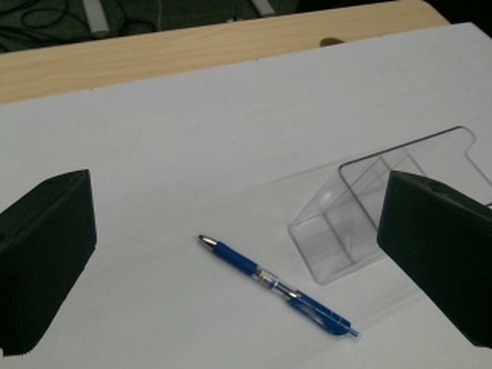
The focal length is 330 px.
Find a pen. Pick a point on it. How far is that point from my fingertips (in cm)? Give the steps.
Where the fingertips would meet: at (243, 206), depth ≈ 11.4 cm
Pen: at (277, 283), depth ≈ 27.3 cm
Ahead = object depth − fingertip depth = 27.3 − 11.4 = 15.9 cm
Right of the fingertips ≈ 4.1 cm
Down from the fingertips ≈ 7.4 cm
Total distance = √(ahead² + right² + down²) = √(15.9² + 4.1² + 7.4²) = 18.0 cm
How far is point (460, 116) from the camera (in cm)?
41.7
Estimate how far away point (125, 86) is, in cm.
36.1
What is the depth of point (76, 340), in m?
0.240
